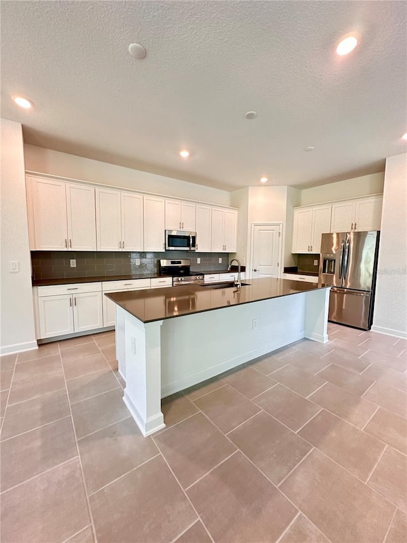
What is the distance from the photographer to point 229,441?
5.11 ft

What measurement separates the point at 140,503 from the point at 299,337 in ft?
9.37

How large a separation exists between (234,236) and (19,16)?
15.2 feet

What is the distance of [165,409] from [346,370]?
211cm

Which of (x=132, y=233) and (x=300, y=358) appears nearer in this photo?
(x=300, y=358)

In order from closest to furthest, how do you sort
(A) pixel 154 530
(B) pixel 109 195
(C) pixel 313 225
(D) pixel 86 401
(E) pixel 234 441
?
(A) pixel 154 530, (E) pixel 234 441, (D) pixel 86 401, (B) pixel 109 195, (C) pixel 313 225

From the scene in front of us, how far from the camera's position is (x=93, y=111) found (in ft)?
7.89

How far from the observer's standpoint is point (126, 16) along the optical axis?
144 cm

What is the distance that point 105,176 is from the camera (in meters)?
3.95

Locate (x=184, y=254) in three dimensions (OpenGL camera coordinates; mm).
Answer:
(-439, 401, -5043)

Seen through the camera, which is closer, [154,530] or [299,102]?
[154,530]

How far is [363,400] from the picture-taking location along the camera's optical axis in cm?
202

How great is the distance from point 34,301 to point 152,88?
295 centimetres

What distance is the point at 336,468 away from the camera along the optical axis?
54.3 inches

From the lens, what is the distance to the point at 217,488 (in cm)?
125

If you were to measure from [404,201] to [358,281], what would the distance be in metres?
1.42

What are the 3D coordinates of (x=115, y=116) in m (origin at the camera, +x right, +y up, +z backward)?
(-1.01, 1.79, -2.48)

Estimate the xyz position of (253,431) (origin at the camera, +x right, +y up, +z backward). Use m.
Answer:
(0.38, -1.22, -1.65)

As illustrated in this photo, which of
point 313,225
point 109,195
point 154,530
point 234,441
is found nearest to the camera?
point 154,530

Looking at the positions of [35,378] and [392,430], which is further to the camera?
[35,378]

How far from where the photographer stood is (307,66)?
1.80 metres

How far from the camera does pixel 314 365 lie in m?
2.60

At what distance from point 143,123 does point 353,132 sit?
2.66m
